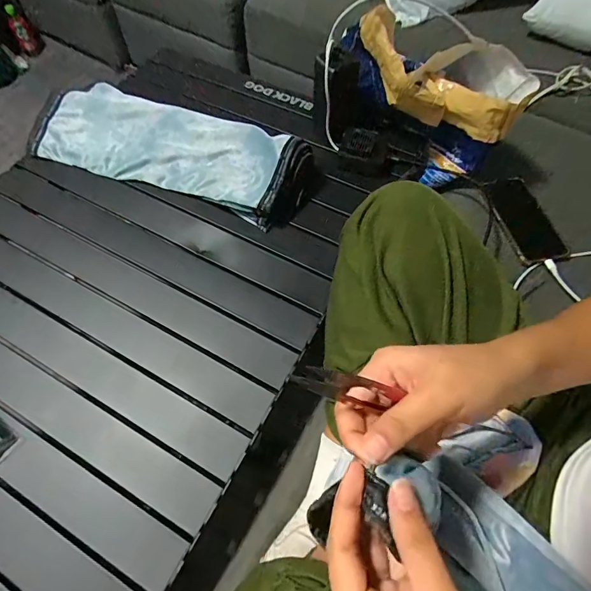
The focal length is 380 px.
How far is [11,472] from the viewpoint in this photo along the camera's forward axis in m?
0.42

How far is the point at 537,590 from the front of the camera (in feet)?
0.88

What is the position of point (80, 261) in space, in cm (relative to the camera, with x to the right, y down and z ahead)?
(-31.2, -4.9, 55.3)

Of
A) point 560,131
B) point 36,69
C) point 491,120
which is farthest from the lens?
point 36,69

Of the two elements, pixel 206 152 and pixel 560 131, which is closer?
pixel 206 152

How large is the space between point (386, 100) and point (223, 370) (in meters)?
0.50

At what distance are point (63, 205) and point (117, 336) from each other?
0.26 m

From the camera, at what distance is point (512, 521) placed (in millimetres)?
319

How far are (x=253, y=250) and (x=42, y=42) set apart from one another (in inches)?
60.72

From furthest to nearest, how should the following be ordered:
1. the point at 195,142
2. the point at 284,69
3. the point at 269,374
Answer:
the point at 284,69
the point at 195,142
the point at 269,374

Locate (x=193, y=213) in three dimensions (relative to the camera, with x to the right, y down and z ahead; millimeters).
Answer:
(-160, -128, 595)

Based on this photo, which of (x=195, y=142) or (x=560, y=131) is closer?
(x=195, y=142)

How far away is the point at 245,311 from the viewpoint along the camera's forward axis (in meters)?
0.52

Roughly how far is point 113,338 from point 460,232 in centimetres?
44.6

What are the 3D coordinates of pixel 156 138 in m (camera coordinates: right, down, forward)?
(-0.232, -0.262, 0.635)

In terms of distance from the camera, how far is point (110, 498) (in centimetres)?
41.1

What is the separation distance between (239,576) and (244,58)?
1.23 m

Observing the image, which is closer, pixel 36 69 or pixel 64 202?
pixel 64 202

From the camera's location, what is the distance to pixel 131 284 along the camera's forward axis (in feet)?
1.76

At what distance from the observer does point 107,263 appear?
55.1 cm

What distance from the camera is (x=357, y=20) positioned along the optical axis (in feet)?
2.02

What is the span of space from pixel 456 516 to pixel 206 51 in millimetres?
1341

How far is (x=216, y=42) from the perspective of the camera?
44.31 inches
